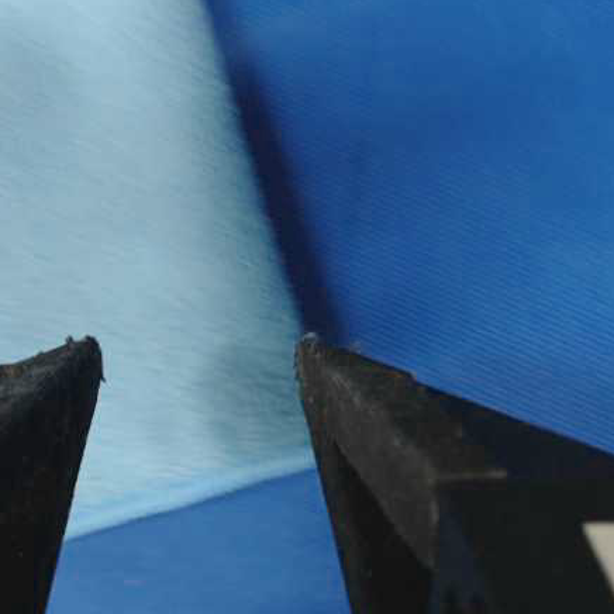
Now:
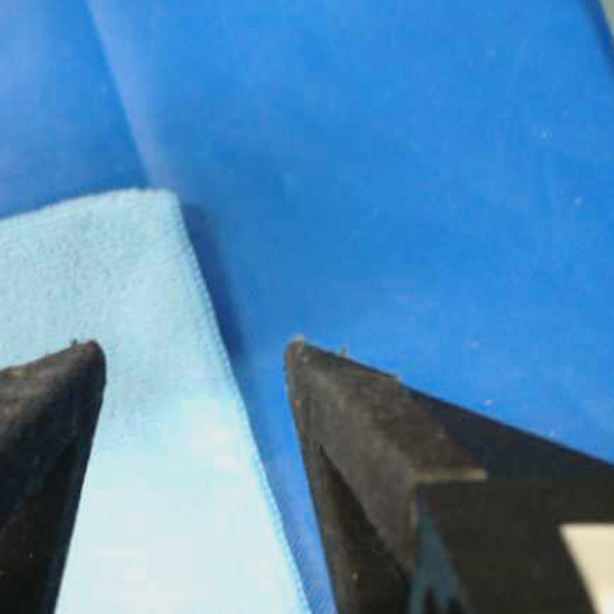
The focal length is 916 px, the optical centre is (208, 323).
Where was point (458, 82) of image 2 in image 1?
out of view
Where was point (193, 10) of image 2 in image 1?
out of view
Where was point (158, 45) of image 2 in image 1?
out of view
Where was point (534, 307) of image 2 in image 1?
out of view
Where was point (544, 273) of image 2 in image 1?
out of view
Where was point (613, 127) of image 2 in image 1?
out of view
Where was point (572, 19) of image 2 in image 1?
out of view
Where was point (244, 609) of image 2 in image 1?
out of view
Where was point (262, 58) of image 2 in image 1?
out of view
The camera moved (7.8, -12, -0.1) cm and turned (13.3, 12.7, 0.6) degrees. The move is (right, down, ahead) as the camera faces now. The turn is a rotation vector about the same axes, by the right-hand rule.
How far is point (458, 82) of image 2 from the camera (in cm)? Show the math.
Same point in image 1: out of view, so can't triangulate
Depth ≈ 28.7 cm
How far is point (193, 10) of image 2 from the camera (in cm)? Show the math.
Same point in image 1: out of view, so can't triangulate
Depth ≈ 27.8 cm
